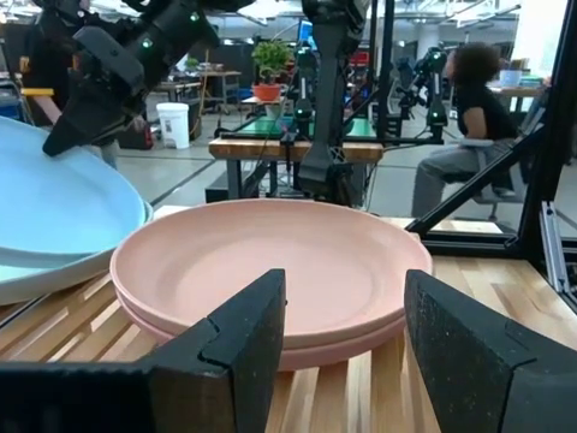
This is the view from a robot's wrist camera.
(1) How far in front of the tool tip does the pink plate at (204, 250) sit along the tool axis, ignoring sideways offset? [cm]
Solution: 14.8 centimeters
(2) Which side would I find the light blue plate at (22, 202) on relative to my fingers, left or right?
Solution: left
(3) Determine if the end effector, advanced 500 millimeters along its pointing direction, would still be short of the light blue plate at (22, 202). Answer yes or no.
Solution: no
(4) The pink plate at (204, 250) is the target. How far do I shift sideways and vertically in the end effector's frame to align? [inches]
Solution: 3.4 inches to the left; 2.2 inches down
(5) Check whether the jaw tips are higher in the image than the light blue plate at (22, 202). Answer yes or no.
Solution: no
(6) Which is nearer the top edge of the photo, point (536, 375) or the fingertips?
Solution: the fingertips
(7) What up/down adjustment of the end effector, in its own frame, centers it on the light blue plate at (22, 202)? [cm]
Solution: 4.2 centimeters down
